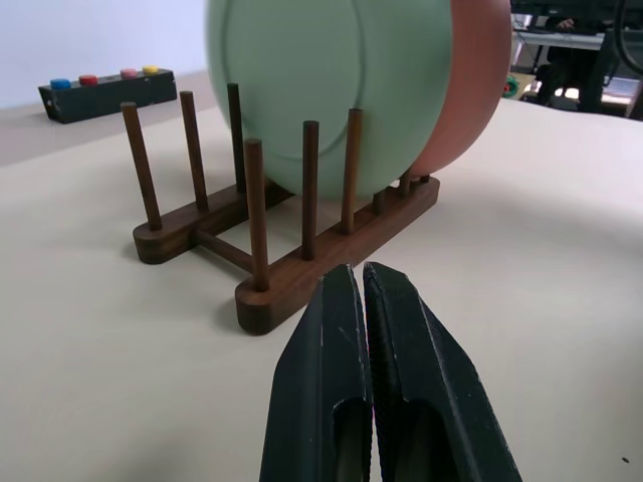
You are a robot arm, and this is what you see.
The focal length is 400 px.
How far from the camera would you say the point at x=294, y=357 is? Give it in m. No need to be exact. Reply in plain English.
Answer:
From the lens, the point at x=294, y=357 is about 0.07 m away.
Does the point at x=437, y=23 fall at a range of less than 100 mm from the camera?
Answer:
No.
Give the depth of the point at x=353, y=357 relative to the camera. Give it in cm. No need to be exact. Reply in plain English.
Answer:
Seen from the camera, the point at x=353, y=357 lies at a depth of 6 cm.
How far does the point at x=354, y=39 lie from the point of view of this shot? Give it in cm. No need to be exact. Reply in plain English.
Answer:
The range from the camera to the point at x=354, y=39 is 22 cm.
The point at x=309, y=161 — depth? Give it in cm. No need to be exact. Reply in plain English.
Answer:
From where the picture was taken, the point at x=309, y=161 is about 21 cm away.
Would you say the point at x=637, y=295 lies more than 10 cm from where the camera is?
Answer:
Yes.
